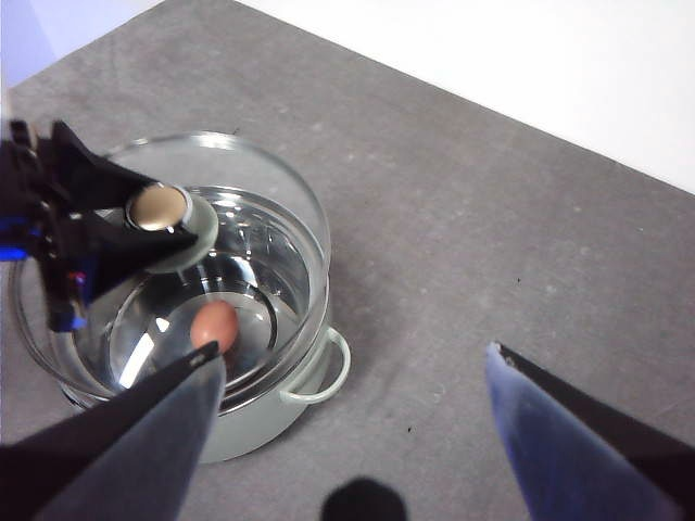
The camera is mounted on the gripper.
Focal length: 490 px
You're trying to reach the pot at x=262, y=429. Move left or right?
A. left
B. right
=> A
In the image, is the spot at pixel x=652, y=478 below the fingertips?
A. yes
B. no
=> A
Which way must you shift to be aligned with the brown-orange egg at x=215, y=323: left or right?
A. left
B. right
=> A
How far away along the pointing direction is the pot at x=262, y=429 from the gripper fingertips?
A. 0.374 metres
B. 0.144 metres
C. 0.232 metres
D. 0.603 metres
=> C
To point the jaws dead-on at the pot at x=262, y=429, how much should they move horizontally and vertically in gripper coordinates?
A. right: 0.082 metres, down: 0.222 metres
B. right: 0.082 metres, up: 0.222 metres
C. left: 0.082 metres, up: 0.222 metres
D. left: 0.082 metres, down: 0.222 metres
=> D
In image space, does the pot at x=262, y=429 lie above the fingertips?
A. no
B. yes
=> A
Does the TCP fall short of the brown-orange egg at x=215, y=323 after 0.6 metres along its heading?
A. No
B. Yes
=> A
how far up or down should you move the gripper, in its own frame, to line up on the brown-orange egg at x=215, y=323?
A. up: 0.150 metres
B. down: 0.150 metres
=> B
